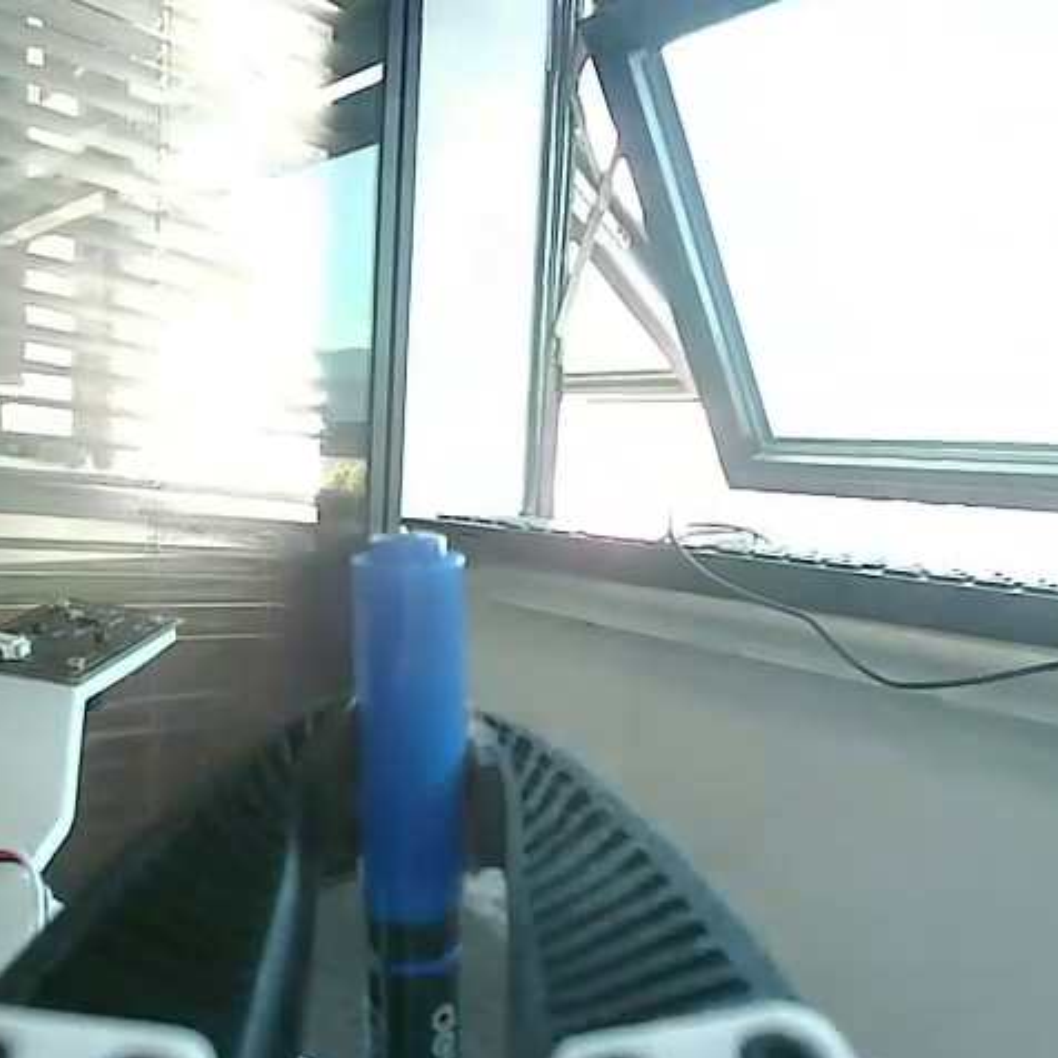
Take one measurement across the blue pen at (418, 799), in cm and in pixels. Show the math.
Real size: about 1.2 cm
Edges: (361, 801), (463, 799)
Size in pixels = sqrt((463 - 361)^2 + (801 - 799)^2) = 102 px
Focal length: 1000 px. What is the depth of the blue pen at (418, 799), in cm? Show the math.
Distance = focal length * real size / size in pixels = 1000 * 1.2 / 102 = 11.8 cm
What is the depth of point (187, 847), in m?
0.099
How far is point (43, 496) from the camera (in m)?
0.624
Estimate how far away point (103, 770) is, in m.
0.663
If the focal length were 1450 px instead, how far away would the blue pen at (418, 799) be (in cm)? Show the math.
Distance = focal length * real size / size in pixels = 1450 * 1.2 / 102 = 17.1 cm
